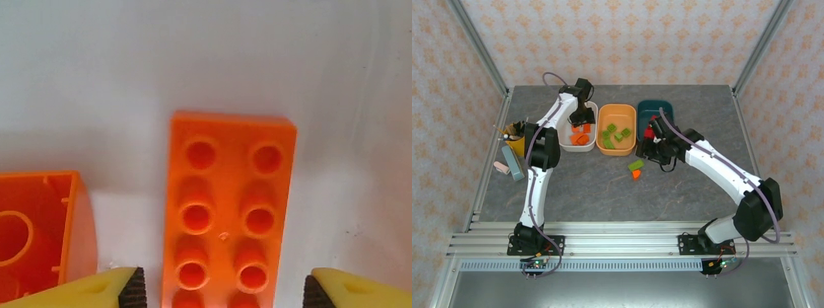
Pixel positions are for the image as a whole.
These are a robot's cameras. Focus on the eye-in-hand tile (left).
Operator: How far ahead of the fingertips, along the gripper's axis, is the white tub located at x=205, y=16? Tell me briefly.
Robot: 30 mm in the pointing direction.
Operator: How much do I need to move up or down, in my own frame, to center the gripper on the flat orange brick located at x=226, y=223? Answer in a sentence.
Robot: You need 8 mm up.
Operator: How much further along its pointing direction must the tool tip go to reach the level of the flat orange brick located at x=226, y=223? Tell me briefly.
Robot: Still 13 mm.
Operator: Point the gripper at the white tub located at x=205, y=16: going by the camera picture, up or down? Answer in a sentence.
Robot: Move the hand up.
